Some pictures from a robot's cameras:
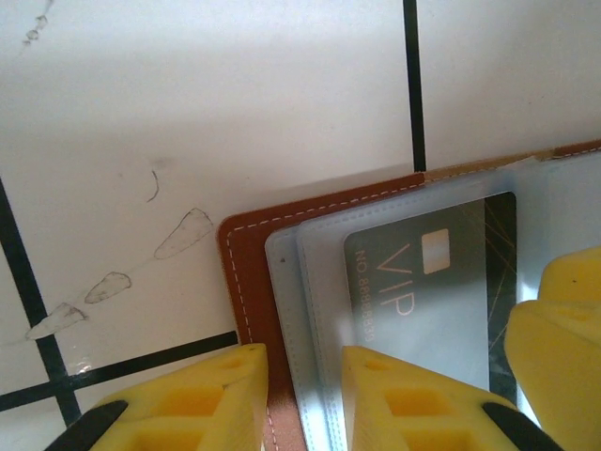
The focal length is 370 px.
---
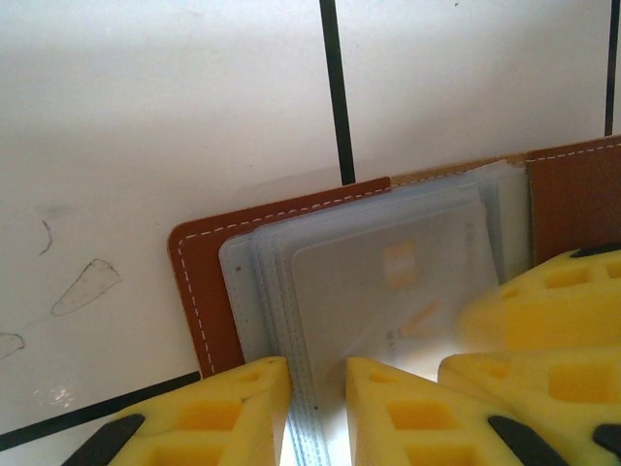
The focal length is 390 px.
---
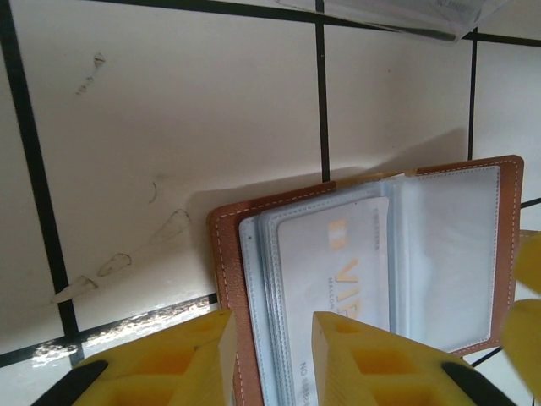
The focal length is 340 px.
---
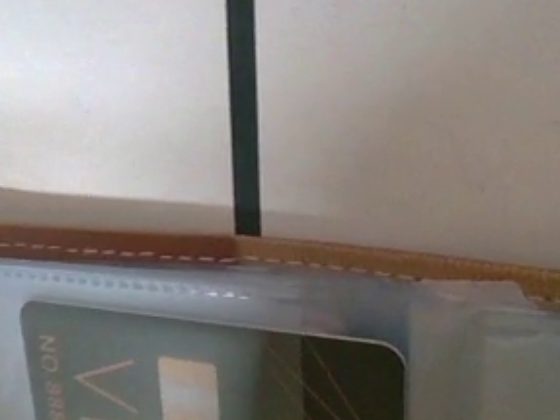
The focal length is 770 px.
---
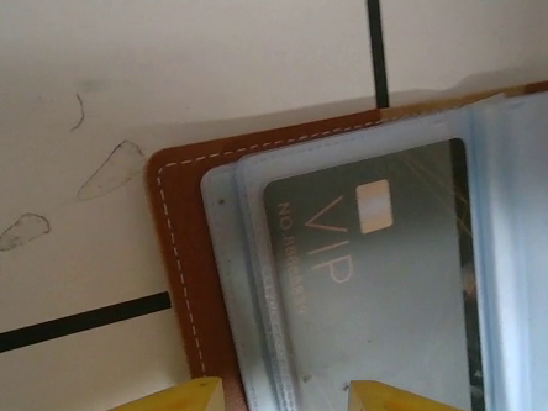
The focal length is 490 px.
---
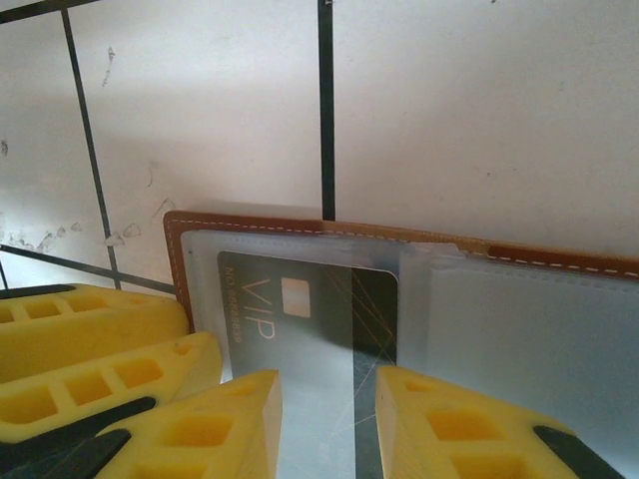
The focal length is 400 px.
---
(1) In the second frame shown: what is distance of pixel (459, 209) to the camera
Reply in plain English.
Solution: Pixel (459, 209) appears at a camera distance of 9.6 cm.
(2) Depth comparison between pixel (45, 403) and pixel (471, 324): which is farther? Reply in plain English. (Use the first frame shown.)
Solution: Seen from the camera, of pixel (45, 403) and pixel (471, 324) the further one is pixel (471, 324).
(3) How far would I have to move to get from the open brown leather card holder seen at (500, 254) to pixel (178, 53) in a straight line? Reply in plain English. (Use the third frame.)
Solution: Pixel (178, 53) lies at a distance from the open brown leather card holder seen at (500, 254) of about 18.0 cm.
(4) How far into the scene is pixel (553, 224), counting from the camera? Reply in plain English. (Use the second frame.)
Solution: Pixel (553, 224) has a depth from the camera of 11.2 cm.
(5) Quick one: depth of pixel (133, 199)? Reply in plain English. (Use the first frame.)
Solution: From where the picture was taken, pixel (133, 199) is about 8.3 cm away.
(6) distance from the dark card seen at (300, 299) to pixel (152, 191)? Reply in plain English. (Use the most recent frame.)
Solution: The straight-line distance between the dark card seen at (300, 299) and pixel (152, 191) is 7.0 cm.
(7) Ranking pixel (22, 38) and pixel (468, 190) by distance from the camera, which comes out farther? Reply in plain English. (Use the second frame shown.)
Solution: Of pixel (22, 38) and pixel (468, 190), the one sitting further away is pixel (468, 190).
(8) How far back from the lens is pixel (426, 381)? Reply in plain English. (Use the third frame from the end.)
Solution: The image puts pixel (426, 381) at a depth of 8.7 cm.
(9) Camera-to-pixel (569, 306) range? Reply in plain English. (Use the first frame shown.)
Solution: The z-distance from the camera to pixel (569, 306) is 7.2 cm.
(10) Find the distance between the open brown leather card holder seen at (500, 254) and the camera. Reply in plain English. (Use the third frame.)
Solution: The z-distance from the camera to the open brown leather card holder seen at (500, 254) is 17.3 cm.
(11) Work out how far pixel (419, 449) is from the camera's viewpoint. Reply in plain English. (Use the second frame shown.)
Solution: As far as I can tell, pixel (419, 449) is 5.7 cm from the camera.
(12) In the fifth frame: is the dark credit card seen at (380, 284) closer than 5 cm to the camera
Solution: no
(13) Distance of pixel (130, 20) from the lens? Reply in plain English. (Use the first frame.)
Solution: Measured from the camera, pixel (130, 20) is 7.6 cm away.
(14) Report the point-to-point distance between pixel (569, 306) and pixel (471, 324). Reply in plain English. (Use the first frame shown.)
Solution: The segment joining pixel (569, 306) and pixel (471, 324) has a length of 3.6 cm.
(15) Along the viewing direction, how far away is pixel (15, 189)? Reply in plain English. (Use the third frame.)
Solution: The distance from the camera to pixel (15, 189) comes out to 9.1 cm.
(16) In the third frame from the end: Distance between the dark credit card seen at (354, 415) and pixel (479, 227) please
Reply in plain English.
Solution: The distance separating the dark credit card seen at (354, 415) and pixel (479, 227) is roughly 2.6 cm.
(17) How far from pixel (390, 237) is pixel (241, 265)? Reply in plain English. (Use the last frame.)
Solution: The 3D distance between pixel (241, 265) and pixel (390, 237) comes to 4.4 cm.
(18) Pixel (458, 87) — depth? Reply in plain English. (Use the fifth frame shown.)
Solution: Relative to the camera, pixel (458, 87) sits at a depth of 12.8 cm.
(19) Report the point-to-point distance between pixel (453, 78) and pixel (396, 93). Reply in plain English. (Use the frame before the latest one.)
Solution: distance from pixel (453, 78) to pixel (396, 93) is roughly 1.8 cm
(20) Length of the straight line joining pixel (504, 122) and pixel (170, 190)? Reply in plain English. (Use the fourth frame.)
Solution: Measured point to point, pixel (504, 122) and pixel (170, 190) are 4.4 cm apart.
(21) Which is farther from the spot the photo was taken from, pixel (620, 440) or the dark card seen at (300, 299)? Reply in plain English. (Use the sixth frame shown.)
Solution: For pixel (620, 440) versus the dark card seen at (300, 299), the deeper object is the dark card seen at (300, 299).
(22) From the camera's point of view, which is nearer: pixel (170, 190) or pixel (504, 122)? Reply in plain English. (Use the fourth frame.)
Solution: Of pixel (170, 190) and pixel (504, 122), the shallower in depth is pixel (504, 122).
